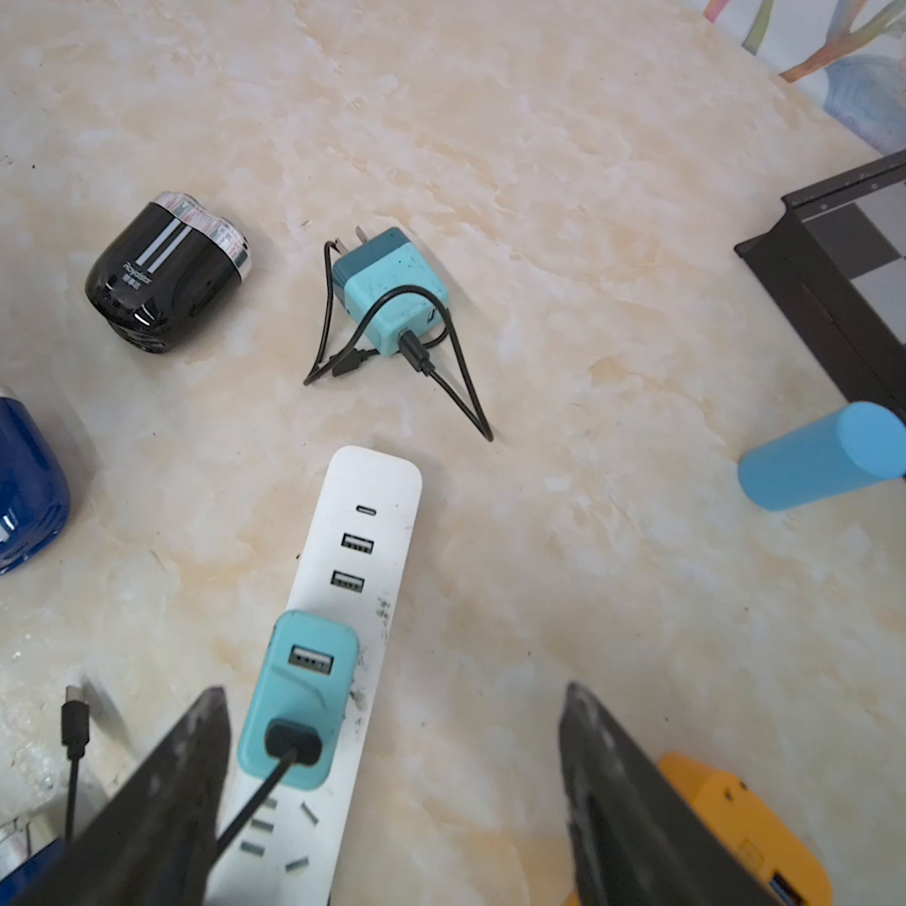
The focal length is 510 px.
remaining gripper advance to the teal adapter at (301, 693) in millimeters? A rough figure will do. Just the number. Answer: 37
If the gripper moves 50 mm in the direction it points, is it still short of the white power strip, or not? Answer yes or no. Answer: No
does the gripper need to shift left to line up with the teal adapter at (301, 693)
Answer yes or no. Answer: Yes
Align with the white power strip: left or right? Answer: left
In the wrist camera's image, what's the vertical gap between the white power strip and the gripper's pointing direction in millimeters? A rough figure will do. Answer: down by 126
